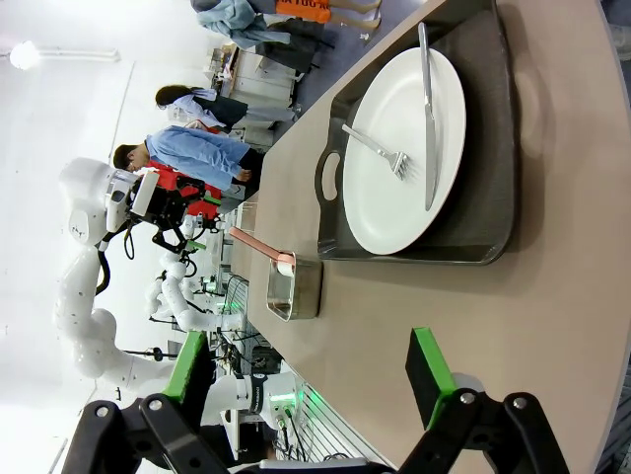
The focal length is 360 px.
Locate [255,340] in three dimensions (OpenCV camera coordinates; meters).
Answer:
(-0.374, 0.594, 2.134)

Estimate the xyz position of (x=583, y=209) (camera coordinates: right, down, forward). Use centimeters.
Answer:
(19.3, -2.4, 20.8)

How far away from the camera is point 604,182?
191 millimetres

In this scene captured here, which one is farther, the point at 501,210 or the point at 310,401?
the point at 310,401

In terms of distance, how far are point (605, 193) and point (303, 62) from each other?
3812 mm

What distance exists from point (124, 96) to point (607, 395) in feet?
17.089

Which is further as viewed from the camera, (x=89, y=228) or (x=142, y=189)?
(x=89, y=228)

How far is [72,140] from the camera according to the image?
3824 millimetres

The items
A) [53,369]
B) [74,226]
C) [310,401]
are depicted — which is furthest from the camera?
[53,369]

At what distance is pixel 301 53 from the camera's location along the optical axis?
11.094 feet

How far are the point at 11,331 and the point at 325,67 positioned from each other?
5.254 m

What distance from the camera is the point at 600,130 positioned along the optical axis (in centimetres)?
19.2

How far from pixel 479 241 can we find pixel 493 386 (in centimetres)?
13.1

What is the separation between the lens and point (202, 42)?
391.2cm

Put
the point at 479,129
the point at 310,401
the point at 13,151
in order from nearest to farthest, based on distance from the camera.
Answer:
1. the point at 479,129
2. the point at 310,401
3. the point at 13,151

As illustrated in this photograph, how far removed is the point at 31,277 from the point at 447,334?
517.3 cm

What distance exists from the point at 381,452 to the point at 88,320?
719 millimetres

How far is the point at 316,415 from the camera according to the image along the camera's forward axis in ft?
3.063

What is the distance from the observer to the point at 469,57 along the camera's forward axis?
32.7cm

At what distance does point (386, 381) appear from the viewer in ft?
1.357

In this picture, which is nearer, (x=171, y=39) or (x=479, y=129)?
(x=479, y=129)

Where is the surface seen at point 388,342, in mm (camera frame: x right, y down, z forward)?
(89, 121, 424)

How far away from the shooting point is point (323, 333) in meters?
0.610
